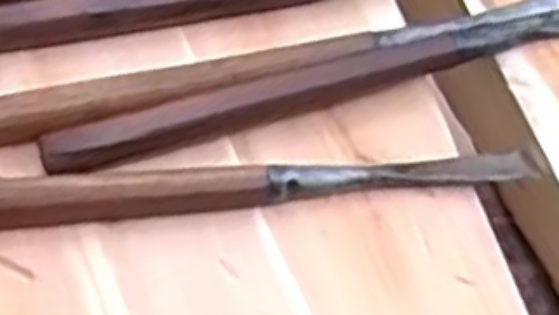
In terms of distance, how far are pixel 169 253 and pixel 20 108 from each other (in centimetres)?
8.0

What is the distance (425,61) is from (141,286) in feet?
0.460

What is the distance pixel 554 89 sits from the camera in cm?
43.3

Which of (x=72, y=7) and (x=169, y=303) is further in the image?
(x=72, y=7)

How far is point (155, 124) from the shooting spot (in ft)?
1.381

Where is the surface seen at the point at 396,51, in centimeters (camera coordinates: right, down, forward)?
(4.6, -4.2, 43.3)

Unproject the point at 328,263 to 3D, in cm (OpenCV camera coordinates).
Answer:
(1.8, 3.8, 40.2)

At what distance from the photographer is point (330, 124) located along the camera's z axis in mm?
434

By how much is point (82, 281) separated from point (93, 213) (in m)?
0.026

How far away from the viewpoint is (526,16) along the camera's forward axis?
0.447 meters

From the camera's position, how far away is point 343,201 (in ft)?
1.358

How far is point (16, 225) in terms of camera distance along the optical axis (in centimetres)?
40.4

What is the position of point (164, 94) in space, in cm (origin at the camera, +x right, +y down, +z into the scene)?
(-4.4, -2.4, 42.3)

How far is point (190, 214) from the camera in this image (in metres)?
0.410

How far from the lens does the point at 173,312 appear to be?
1.278 ft

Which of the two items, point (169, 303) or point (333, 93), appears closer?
point (169, 303)

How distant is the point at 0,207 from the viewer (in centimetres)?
40.2

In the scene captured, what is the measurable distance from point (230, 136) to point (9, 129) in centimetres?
8.3

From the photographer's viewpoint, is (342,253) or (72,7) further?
(72,7)

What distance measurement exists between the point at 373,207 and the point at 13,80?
155 mm

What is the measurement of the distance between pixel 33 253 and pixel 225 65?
0.337 ft
